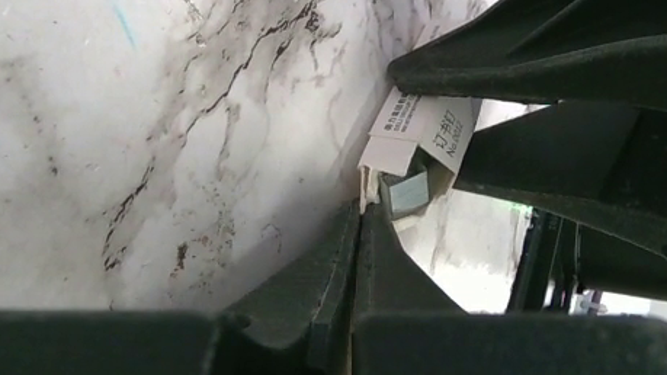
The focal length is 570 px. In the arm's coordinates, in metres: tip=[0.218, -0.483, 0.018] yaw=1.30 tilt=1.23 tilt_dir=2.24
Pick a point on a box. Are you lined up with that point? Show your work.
Box: pixel (422, 135)
Going straight down, the gripper lands at: (341, 214)
Error right in the picture ≈ 0.011 m
Error up in the picture ≈ 0.022 m
Picture right, in the arm's axes = (cos(yaw), sin(yaw)) = (cos(1.30), sin(1.30)) = (0.267, 0.964)
Picture up, in the arm's axes = (-sin(yaw), cos(yaw)) = (-0.964, 0.267)
Move = error right × picture right + error up × picture up = 0.011 × (0.267, 0.964) + 0.022 × (-0.964, 0.267) = (-0.018, 0.016) m
New position = tip + move = (0.218, -0.483) + (-0.018, 0.016) = (0.200, -0.467) m
Length of the move = √((-0.018)² + 0.016²) = 0.024 m
Lined up (within 0.02 m)? 0.024 ≥ 0.02, so no
